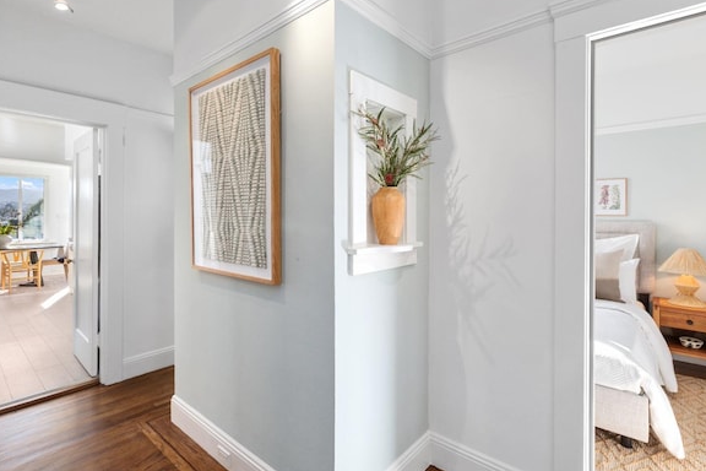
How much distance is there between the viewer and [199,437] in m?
2.11

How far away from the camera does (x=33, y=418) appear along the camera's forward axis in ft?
7.77

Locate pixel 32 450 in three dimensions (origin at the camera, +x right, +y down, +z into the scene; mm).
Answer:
(-1850, 1240, 2036)

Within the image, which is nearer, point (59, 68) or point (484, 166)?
point (484, 166)

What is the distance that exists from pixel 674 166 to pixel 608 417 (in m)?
1.36

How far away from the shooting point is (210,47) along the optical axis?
6.64 ft

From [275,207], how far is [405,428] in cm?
125

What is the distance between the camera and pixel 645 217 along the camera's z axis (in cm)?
198

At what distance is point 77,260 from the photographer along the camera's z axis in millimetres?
3299

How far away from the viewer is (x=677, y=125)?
1.96m

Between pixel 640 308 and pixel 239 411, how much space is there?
6.98 ft

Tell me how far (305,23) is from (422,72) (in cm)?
69

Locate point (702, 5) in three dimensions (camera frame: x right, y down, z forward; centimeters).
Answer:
(123, -81, 138)

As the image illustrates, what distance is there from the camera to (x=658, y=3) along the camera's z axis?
143 centimetres

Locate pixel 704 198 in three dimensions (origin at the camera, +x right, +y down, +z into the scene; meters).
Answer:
(1.77, -0.19, 1.95)

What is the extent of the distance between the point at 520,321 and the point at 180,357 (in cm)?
198

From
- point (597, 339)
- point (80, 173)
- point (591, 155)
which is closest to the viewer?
point (591, 155)

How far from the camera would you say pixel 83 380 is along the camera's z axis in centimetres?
290

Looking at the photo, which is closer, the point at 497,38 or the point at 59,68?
the point at 497,38

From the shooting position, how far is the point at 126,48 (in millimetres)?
2981

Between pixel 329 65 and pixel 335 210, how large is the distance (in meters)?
0.56

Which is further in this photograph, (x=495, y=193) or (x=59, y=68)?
(x=59, y=68)

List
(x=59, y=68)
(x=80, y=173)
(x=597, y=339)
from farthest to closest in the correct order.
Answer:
(x=80, y=173) > (x=59, y=68) > (x=597, y=339)
